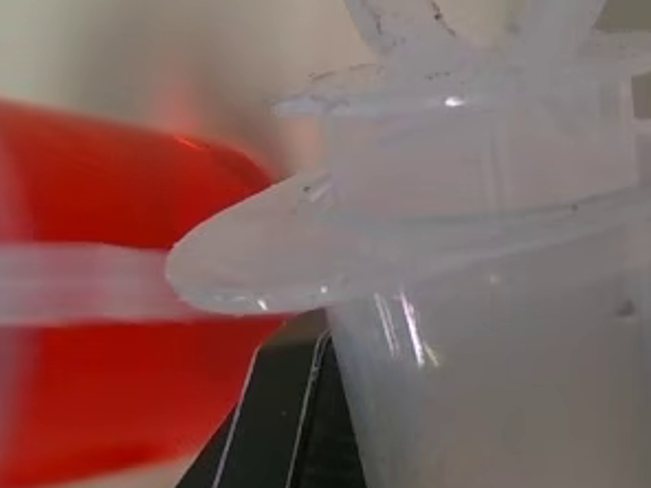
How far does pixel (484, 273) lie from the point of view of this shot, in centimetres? approximately 6.9 centimetres
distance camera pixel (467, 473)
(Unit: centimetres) approximately 7.4 centimetres
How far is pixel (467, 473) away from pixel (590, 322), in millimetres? approximately 17 millimetres
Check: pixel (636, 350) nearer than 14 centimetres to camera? yes
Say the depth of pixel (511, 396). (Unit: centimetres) approximately 7.2 centimetres
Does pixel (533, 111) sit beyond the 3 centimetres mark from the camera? yes
